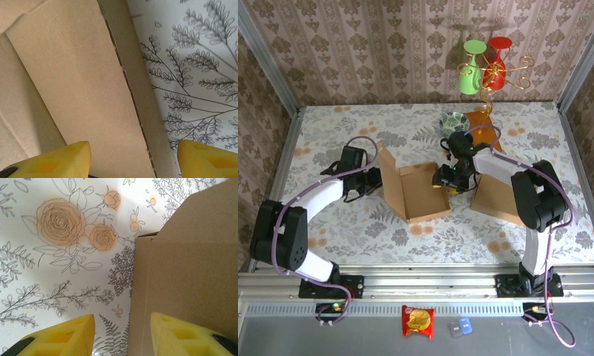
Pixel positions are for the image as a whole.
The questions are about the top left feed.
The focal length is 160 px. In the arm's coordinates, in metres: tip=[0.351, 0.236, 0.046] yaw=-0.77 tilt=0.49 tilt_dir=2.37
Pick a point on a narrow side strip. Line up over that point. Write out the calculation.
Narrow side strip: pixel (141, 91)
Going straight down, the gripper lands at: (148, 126)
Gap right in the image ≈ -0.005 m
Gap up in the image ≈ 0.027 m
Image right, in the arm's axes = (cos(yaw), sin(yaw)) = (cos(-0.77), sin(-0.77)) = (0.718, -0.696)
Image up, in the arm's axes = (-sin(yaw), cos(yaw)) = (0.696, 0.718)
Move = gap right · image right + gap up · image up = -0.005 · (0.718, -0.696) + 0.027 · (0.696, 0.718) = (0.015, 0.023) m
Goal = tip + move = (0.351, 0.236) + (0.015, 0.023) = (0.366, 0.259) m
Length of the move = √(0.015² + 0.023²) = 0.027 m
Lined up before moving (within 0.02 m)? 0.027 ≥ 0.02, so no
